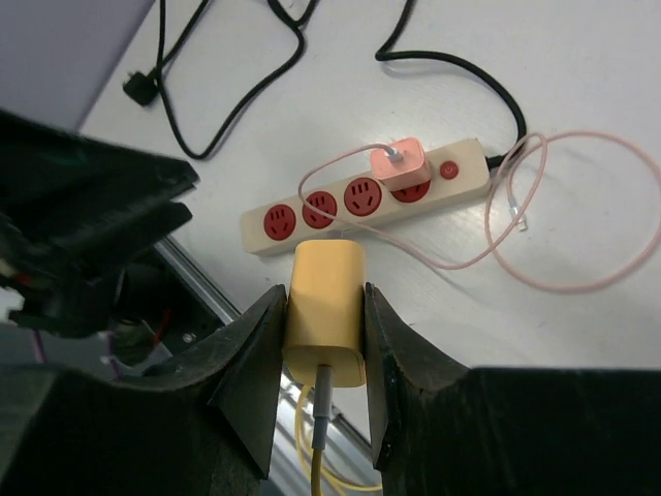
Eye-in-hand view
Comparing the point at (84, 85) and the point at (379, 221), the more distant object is the point at (84, 85).
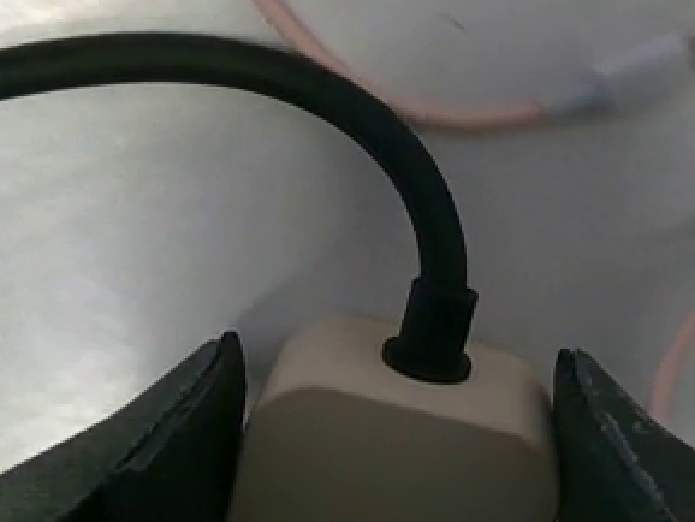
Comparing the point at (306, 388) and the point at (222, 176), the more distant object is the point at (222, 176).
